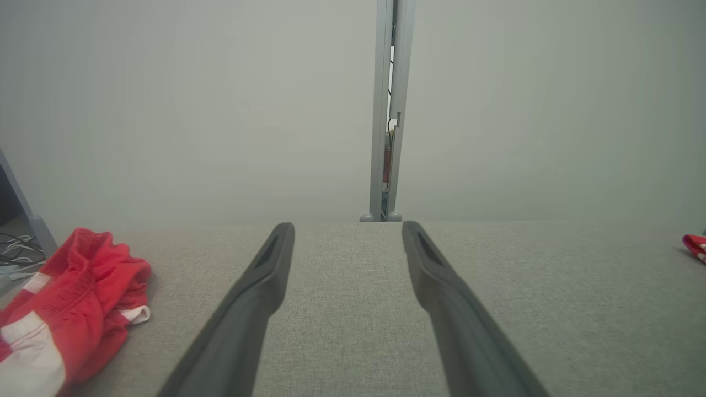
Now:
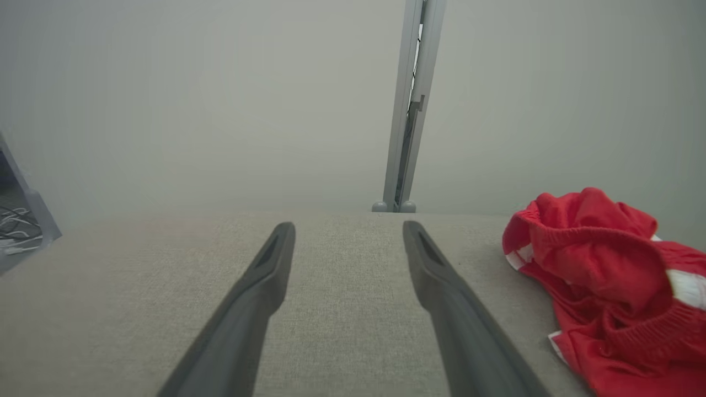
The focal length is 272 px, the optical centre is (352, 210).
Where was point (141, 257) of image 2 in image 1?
hidden
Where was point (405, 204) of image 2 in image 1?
[391, 214]
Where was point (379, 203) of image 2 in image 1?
[366, 215]
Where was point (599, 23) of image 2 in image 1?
[558, 36]
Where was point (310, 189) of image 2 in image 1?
[299, 205]
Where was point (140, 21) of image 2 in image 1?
[136, 57]
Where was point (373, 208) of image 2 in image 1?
[360, 220]
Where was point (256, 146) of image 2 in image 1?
[246, 166]
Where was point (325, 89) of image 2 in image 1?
[308, 111]
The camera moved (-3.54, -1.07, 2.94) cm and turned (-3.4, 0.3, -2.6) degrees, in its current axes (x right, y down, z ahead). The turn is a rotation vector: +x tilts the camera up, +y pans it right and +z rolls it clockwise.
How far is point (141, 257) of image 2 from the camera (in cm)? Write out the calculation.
Match in image 1: hidden, so can't triangulate
Depth by eye ≈ 28.8 cm
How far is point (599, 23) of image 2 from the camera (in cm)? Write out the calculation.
Match in image 1: (558, 36)
Lens distortion: too large to triangulate
Depth by eye ≈ 49.2 cm
